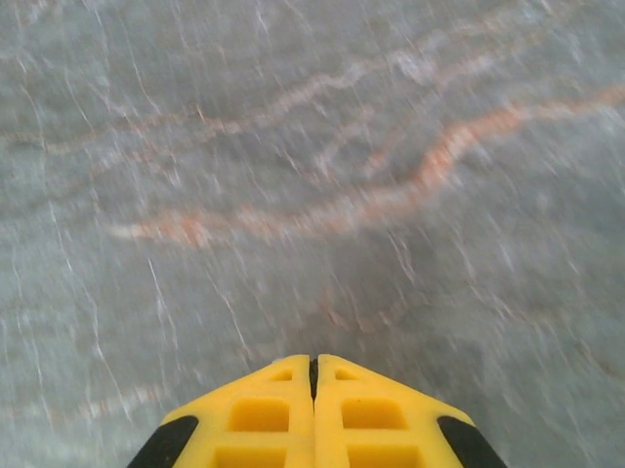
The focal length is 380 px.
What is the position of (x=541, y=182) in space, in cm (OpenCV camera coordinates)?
(5.8, -1.2, 9.8)

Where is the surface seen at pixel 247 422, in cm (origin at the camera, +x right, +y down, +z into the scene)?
(-1.3, 3.7, 7.3)

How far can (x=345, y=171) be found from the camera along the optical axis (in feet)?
0.351

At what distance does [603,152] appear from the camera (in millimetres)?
97

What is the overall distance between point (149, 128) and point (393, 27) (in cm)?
7.9

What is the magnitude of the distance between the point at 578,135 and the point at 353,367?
0.271ft

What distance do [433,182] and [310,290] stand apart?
0.146 ft

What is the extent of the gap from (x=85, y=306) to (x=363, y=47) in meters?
0.114

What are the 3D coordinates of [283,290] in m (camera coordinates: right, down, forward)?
(-0.009, 0.017, 0.107)

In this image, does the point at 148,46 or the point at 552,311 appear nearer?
the point at 552,311

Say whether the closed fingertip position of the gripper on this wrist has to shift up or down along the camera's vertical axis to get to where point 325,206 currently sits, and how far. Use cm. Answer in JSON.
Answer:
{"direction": "up", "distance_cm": 4.2}

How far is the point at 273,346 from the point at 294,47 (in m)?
0.087

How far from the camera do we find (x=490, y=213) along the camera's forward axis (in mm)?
100

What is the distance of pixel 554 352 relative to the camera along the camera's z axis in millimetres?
95

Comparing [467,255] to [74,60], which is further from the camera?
[74,60]

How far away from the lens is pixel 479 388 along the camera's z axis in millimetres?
97

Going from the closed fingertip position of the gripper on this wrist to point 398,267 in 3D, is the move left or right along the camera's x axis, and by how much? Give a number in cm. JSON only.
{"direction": "right", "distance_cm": 2.2}

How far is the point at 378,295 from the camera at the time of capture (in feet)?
0.337

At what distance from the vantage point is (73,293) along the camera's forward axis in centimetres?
11.8

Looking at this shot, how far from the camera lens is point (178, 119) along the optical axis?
117 mm

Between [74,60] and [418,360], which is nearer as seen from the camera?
[418,360]

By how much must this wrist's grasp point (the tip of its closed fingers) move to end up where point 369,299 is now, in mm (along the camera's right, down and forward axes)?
(14, -17, 10)

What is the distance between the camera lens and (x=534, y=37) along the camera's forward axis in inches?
4.01

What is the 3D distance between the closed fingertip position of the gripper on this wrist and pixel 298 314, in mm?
18

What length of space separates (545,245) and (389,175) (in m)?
0.044
